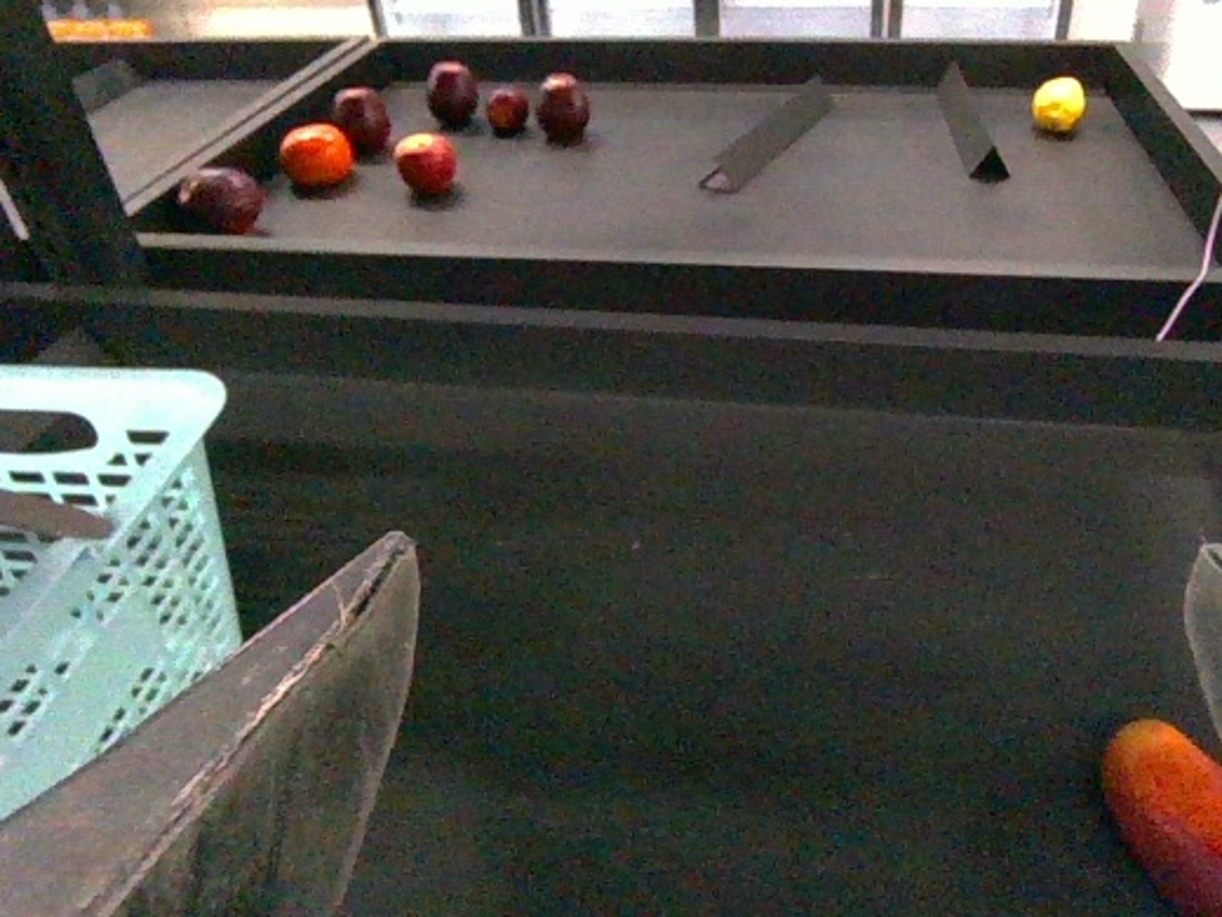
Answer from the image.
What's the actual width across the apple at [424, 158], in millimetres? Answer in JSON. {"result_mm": 66}
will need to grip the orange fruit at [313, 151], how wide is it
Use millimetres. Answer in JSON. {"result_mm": 83}
